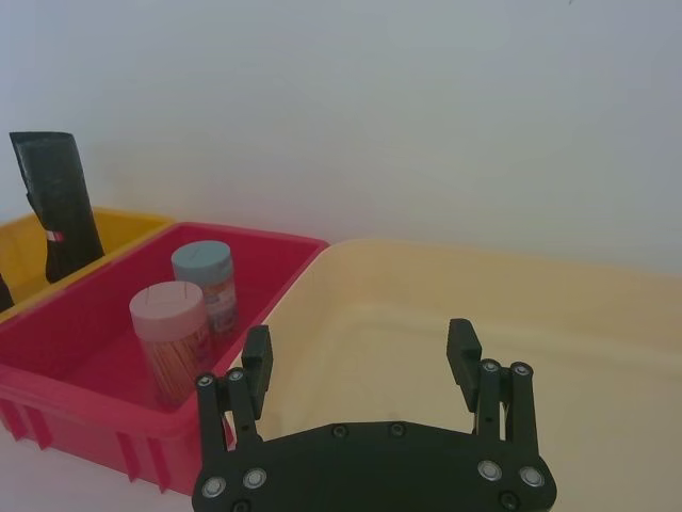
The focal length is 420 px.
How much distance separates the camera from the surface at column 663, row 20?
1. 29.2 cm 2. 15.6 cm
1

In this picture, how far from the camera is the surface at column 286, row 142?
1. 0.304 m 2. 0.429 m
2

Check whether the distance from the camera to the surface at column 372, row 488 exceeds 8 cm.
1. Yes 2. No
1

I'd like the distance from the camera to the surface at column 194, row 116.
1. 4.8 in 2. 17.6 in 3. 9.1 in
2

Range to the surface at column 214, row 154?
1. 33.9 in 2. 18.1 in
2

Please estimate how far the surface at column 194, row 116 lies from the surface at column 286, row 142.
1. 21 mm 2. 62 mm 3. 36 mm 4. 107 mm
4

